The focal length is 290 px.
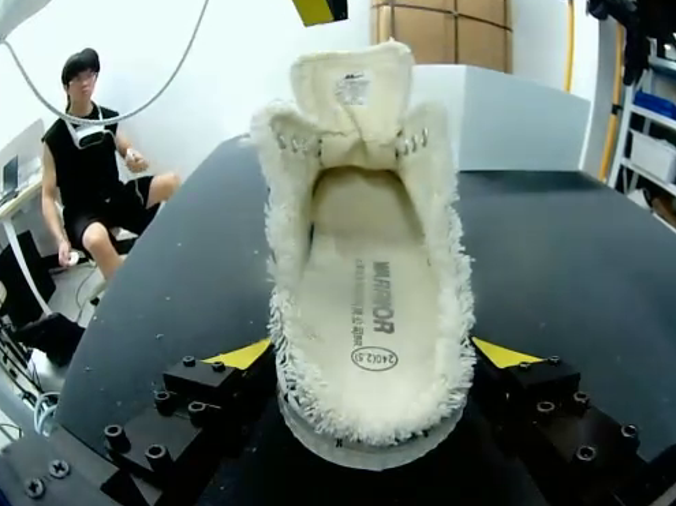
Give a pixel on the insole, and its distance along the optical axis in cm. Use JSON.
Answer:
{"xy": [374, 314], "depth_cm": 12.2}

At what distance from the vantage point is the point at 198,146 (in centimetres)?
139.7

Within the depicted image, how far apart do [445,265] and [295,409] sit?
0.074 metres

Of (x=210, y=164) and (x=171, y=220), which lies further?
(x=210, y=164)

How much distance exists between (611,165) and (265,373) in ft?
8.215

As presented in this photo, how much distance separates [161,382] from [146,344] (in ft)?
0.104

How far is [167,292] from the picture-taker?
0.174m

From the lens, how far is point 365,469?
80 millimetres

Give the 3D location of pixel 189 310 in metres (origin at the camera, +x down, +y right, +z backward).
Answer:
(0.035, -0.093, -0.160)

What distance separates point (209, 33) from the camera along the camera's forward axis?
1051mm

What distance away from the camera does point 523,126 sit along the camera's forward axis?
12.52 inches

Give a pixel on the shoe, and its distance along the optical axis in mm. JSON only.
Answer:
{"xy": [365, 274], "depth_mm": 138}

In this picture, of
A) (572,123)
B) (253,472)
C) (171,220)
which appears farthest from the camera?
(572,123)

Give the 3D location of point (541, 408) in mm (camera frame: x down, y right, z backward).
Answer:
(44, 53, -56)

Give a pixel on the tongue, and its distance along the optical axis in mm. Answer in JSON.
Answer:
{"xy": [354, 90], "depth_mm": 151}

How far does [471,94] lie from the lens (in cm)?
28.8

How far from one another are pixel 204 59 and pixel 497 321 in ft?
5.384

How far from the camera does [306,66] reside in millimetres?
145

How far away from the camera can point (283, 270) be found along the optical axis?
0.352ft

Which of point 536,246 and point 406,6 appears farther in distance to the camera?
point 406,6
